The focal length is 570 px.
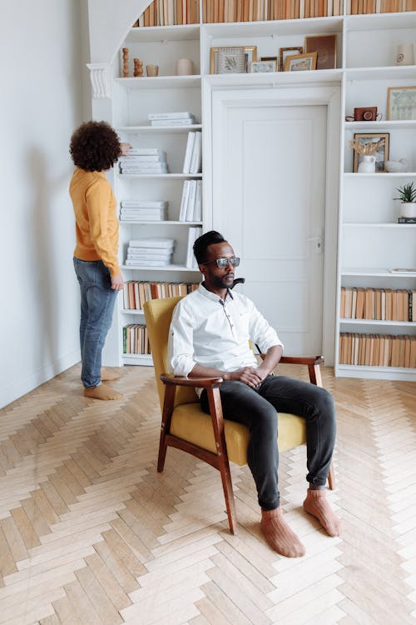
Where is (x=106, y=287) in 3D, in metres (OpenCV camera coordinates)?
(-0.71, -0.17, 4.00)

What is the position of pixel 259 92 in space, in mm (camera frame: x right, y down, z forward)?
(415, -1780, 4621)

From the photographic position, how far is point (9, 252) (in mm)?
3855

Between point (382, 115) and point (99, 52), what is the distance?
7.38 ft

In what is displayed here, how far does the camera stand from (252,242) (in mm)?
4945

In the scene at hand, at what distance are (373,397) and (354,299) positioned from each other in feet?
2.73

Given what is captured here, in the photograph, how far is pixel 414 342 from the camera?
14.6 feet

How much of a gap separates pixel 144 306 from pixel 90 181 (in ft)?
4.54

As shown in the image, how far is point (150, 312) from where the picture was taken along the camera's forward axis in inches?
109

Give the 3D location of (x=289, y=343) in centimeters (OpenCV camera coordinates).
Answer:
(72, 27, 502)

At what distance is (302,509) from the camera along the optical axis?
2.52 meters

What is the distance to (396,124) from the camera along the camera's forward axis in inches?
170

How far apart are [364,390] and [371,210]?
1488mm

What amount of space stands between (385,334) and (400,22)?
2383 millimetres

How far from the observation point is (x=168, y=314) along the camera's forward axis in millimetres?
2830

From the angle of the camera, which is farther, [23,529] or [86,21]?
[86,21]

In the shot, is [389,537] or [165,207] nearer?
[389,537]

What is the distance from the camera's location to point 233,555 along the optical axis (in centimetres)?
219

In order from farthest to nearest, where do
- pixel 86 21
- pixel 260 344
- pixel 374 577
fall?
pixel 86 21 > pixel 260 344 > pixel 374 577

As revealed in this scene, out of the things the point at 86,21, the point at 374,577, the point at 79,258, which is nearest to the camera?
the point at 374,577

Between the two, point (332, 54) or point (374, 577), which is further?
point (332, 54)

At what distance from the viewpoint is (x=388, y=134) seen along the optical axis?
4492mm

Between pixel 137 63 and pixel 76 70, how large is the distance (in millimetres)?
626
